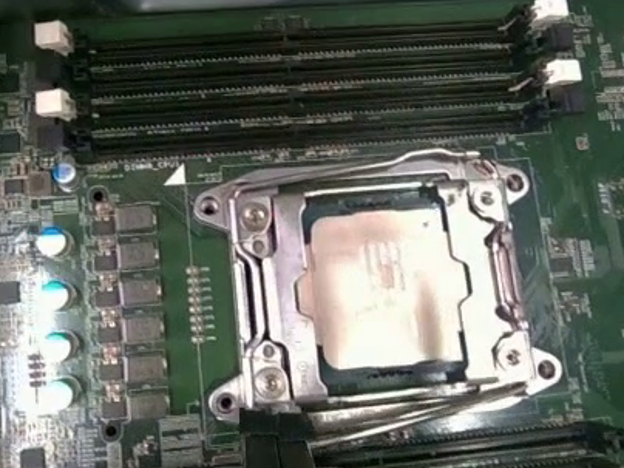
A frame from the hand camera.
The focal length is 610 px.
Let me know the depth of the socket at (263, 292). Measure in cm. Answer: about 17.5 cm
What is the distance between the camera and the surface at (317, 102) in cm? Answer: about 18.9 cm
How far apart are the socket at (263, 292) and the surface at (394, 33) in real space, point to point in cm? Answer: about 9.3 cm
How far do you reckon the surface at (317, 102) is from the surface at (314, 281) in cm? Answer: about 5.6 cm
